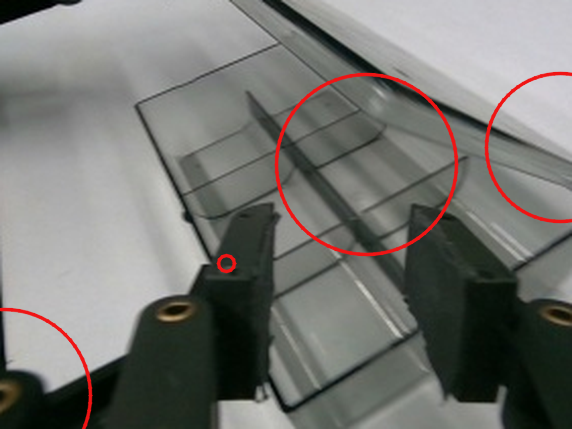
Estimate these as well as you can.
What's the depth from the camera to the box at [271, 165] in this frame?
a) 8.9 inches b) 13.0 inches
a
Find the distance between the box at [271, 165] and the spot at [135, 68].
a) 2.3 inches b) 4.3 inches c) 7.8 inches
c
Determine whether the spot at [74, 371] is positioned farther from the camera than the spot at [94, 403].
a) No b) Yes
b
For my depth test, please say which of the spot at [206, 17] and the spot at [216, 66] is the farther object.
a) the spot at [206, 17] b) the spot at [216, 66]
a
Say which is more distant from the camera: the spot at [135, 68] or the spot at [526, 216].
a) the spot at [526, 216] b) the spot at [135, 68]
b
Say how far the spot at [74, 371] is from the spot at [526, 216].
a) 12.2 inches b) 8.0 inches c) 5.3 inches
b
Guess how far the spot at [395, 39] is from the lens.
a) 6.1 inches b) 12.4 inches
b
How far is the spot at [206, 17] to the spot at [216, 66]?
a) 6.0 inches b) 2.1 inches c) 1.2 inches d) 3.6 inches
d
